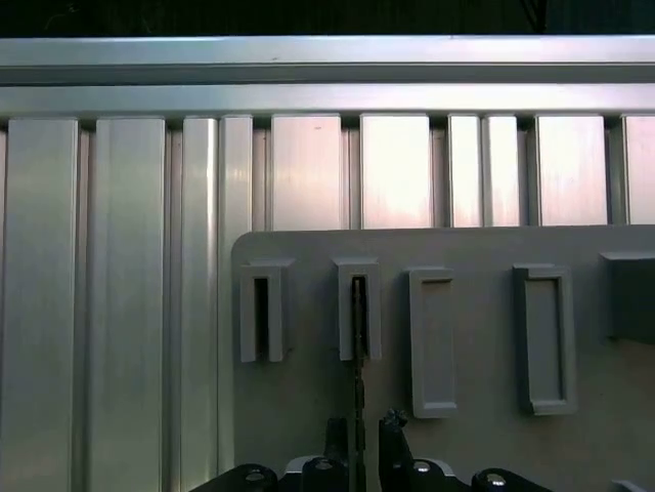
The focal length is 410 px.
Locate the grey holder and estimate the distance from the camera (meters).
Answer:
(481, 257), 0.171 meters

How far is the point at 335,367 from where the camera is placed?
0.557ft

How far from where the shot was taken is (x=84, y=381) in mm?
175

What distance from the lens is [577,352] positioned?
0.563ft

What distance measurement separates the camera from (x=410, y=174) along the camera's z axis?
179 mm

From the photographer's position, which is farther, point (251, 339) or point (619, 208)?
point (619, 208)

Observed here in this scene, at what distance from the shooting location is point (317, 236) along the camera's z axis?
0.172 m

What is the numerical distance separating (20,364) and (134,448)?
0.202 ft

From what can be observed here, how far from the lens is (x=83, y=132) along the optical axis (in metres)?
0.180

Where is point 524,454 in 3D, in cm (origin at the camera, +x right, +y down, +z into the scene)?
(8.4, 8.5, 16.9)

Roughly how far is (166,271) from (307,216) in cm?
6.6

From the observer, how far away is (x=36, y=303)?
0.175 meters

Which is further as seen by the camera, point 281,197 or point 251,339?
point 281,197

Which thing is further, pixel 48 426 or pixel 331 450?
pixel 48 426

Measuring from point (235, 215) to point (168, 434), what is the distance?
0.326 ft

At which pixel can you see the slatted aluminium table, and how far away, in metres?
(124,257), 0.176 metres

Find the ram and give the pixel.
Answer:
(358,339)

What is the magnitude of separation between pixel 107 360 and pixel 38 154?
0.096m

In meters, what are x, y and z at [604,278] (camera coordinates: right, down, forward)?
(0.119, 0.011, 0.171)

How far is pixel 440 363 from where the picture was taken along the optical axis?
0.531ft
